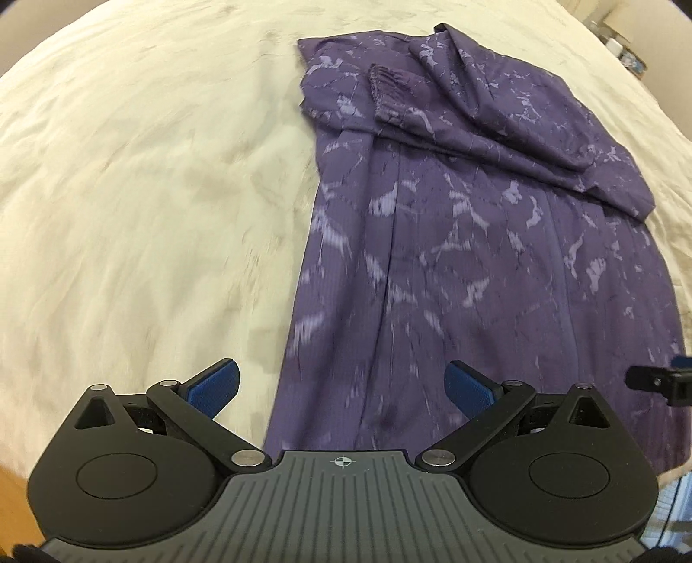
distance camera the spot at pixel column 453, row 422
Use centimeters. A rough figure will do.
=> Its depth is about 16cm.
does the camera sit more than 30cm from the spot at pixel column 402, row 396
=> no
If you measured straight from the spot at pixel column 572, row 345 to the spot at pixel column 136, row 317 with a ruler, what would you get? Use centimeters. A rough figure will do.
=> ~29cm
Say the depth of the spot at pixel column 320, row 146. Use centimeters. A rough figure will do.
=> About 23cm.
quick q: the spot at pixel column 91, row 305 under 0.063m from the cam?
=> no
